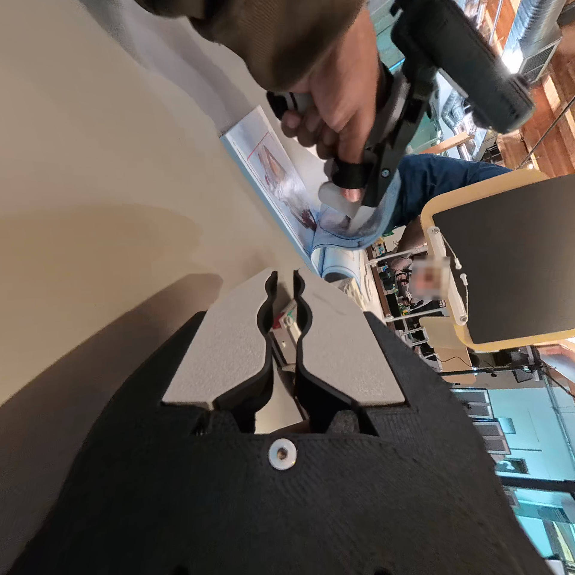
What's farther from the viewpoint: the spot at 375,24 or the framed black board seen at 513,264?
the spot at 375,24
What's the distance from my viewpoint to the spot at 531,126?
approximately 4.146 metres
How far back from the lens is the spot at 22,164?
approximately 0.095 metres
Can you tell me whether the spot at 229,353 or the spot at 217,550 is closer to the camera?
the spot at 217,550
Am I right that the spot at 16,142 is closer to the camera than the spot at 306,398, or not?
no
